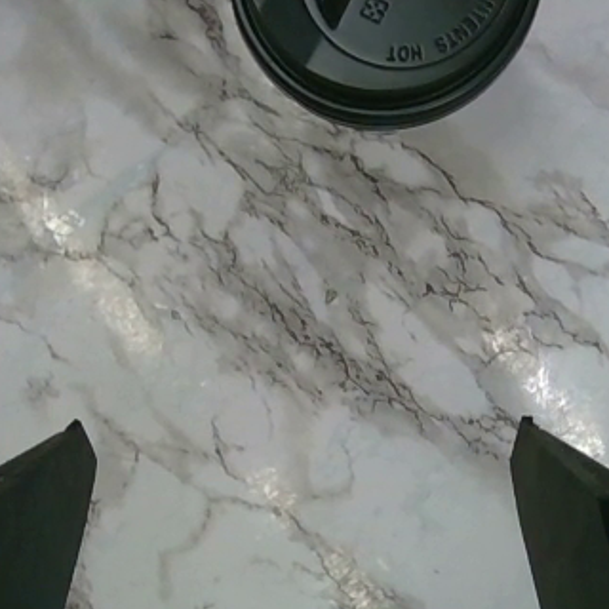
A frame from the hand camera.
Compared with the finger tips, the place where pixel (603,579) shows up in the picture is lower.
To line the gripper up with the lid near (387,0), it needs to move 2.2 centimetres to the right.
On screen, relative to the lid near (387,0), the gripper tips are lower.
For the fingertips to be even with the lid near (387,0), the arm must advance 12.1 centimetres.
